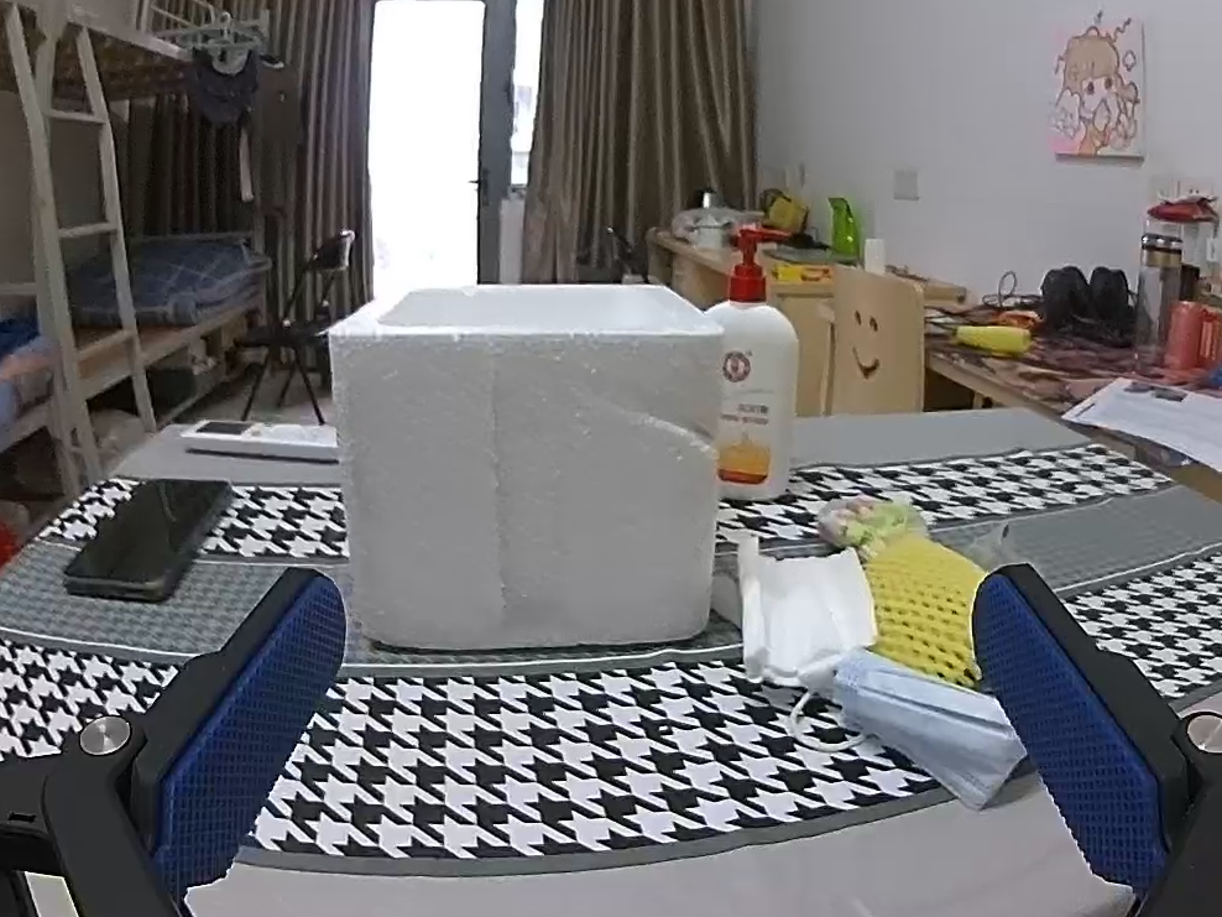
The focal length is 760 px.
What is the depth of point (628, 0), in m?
3.677
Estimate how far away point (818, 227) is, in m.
3.095
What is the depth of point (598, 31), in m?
3.668
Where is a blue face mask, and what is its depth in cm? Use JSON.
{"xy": [935, 714], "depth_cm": 26.4}
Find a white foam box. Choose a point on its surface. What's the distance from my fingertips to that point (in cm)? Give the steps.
Where the fingertips would meet: pixel (655, 547), depth ≈ 13.1 cm
White foam box: pixel (526, 465), depth ≈ 33.8 cm
Ahead = object depth - fingertip depth = 33.8 - 13.1 = 20.7 cm
Right of the fingertips ≈ -5.8 cm
Down from the fingertips ≈ 1.8 cm
Distance = √(ahead² + right² + down²) = √(20.7² + (-5.8)² + 1.8²) = 21.6 cm
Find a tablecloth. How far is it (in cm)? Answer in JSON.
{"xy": [526, 751], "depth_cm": 28.8}
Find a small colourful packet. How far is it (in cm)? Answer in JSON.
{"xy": [868, 520], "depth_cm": 46.1}
